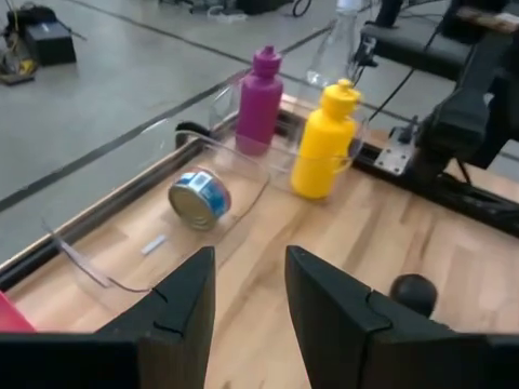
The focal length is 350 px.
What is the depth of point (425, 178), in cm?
61.5
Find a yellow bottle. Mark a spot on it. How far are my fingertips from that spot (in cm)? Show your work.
Where the fingertips would meet: pixel (253, 258), depth ~ 11.0 cm
Yellow bottle: pixel (330, 125), depth ~ 51.0 cm
Forward = object depth - fingertip depth = 51.0 - 11.0 = 40.0 cm
Right of the fingertips ~ 14.9 cm
Down from the fingertips ~ -12.4 cm
Total distance = sqrt(forward**2 + right**2 + down**2) = sqrt(40.0**2 + 14.9**2 + (-12.4)**2) = 44.4 cm
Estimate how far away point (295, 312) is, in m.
0.097
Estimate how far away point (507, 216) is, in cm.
56.5
